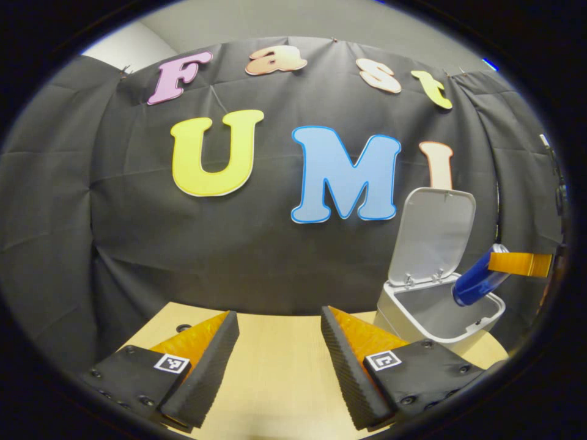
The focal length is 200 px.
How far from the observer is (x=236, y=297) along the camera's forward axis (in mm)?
619

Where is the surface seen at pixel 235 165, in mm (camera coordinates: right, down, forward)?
(-176, -195, 566)

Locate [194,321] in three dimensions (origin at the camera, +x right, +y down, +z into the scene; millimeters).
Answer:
(-345, 412, 541)

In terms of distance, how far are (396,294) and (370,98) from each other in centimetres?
73.0

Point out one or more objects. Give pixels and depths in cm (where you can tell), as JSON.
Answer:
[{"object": "desktop", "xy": [277, 367], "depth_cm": 37.0}, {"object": "open garbage bin", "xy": [439, 314]}, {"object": "blue pop can", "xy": [476, 282]}]

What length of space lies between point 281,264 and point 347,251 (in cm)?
22.1

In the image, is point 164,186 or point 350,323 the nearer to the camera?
point 350,323

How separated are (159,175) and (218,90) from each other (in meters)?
0.420

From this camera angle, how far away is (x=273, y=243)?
0.600m

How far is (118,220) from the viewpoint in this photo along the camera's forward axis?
0.552 m

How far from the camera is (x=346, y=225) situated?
0.608 m

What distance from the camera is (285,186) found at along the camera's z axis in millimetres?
583

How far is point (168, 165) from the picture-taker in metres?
0.549

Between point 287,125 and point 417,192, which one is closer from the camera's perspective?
point 417,192

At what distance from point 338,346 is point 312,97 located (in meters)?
0.732

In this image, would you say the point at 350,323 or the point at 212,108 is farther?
the point at 212,108

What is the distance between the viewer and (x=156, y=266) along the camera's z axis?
1.920 ft

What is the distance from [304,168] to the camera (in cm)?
57.4
